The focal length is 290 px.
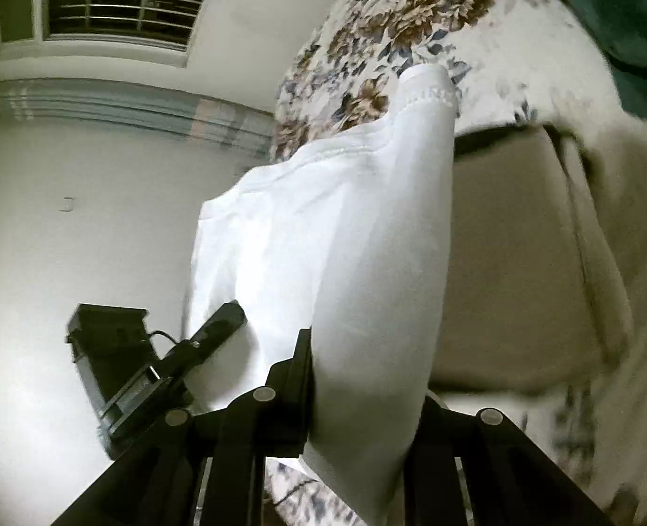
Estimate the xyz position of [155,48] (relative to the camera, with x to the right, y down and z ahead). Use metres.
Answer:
(-0.955, -1.197, 1.081)

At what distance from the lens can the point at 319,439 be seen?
77 millimetres

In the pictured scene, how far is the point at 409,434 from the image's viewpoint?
63 mm

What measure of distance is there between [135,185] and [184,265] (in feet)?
2.014

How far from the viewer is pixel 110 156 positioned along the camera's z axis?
4.590 feet

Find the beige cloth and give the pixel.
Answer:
(518,274)

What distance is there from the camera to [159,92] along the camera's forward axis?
1275 mm

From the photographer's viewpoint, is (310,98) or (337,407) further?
(310,98)

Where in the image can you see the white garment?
(363, 245)

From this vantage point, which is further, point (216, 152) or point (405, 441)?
point (216, 152)

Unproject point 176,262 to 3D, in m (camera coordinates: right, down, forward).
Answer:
(-0.887, -0.001, 1.595)

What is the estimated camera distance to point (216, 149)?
5.718ft

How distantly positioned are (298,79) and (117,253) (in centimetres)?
139.0

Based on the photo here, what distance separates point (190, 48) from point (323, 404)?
164.2cm

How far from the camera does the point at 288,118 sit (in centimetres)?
84.1

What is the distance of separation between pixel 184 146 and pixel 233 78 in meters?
0.625

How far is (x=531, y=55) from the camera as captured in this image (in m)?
0.203

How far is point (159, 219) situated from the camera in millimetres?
1564

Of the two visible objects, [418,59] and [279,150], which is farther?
[279,150]
